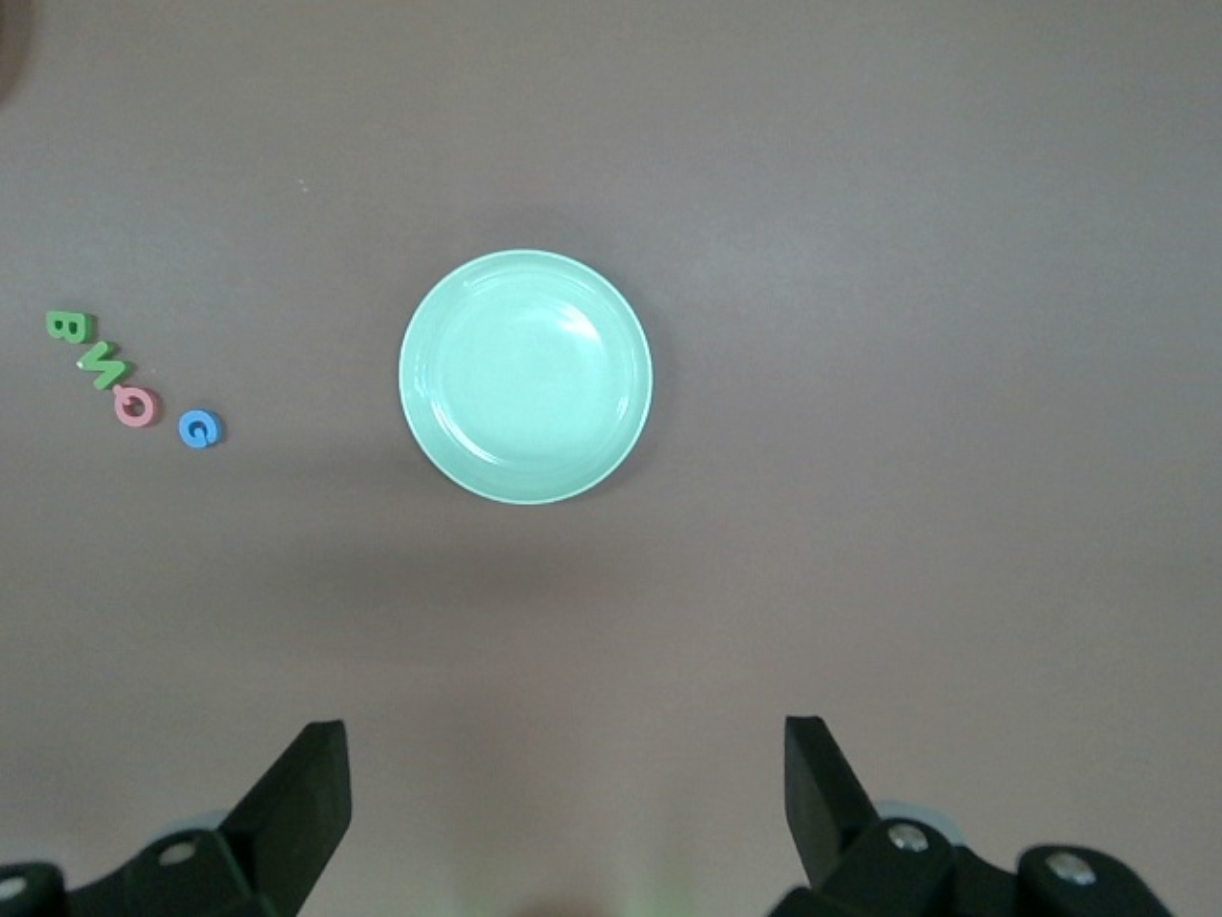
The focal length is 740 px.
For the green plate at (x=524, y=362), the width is 20 cm.
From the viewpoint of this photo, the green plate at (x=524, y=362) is 60 cm away.
